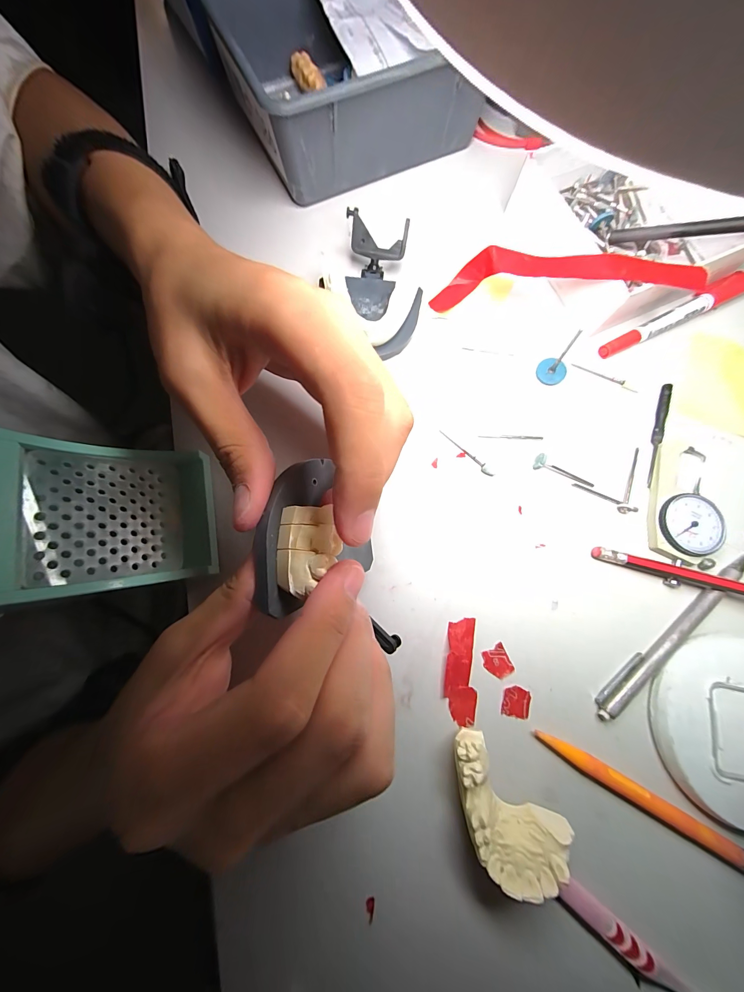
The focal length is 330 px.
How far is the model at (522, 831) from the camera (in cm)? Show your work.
Edge pixels: (454, 761), (569, 879)
Real span parallel to the image plane ≈ 8.2 cm
Span in the image = √((569 − 454)² + (879 − 761)²) = 165 px
Depth = focal length × real span / span in the image = 330 × 8.2 / 165 = 16.4 cm
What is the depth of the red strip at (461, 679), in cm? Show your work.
Edge pixels: (458, 621), (461, 727)
Real span parallel to the image plane ≈ 6.1 cm
Span in the image = √((461 − 458)² + (727 − 621)²) = 106 px
Depth = focal length × real span / span in the image = 330 × 6.1 / 106 = 19.0 cm
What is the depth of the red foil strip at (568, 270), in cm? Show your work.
Edge pixels: (432, 299), (709, 278)
Real span parallel to the image plane ≈ 18.1 cm
Span in the image = √((709 − 432)² + (299 − 278)²) = 278 px
Depth = focal length × real span / span in the image = 330 × 18.1 / 278 = 21.5 cm
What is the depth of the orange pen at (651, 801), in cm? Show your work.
Edge pixels: (534, 731), (743, 862)
Real span parallel to the image plane ≈ 13.1 cm
Span in the image = √((743 − 534)² + (862 − 731)²) = 247 px
Depth = focal length × real span / span in the image = 330 × 13.1 / 247 = 17.5 cm
